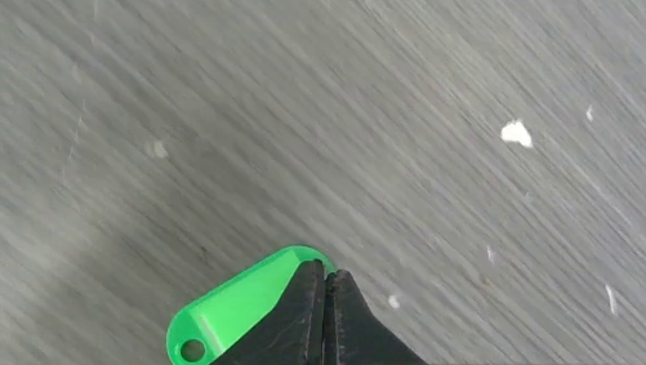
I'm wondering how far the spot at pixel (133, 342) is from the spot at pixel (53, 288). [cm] About 2.4 centimetres, straight-line.
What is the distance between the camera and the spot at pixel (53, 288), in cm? Approximately 13.8 centimetres.
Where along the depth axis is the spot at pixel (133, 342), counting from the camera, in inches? The spot at pixel (133, 342) sits about 5.6 inches away.
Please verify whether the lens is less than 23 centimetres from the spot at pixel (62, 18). yep
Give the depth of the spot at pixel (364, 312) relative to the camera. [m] 0.107 metres.
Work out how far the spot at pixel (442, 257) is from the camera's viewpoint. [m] About 0.163 metres from the camera.
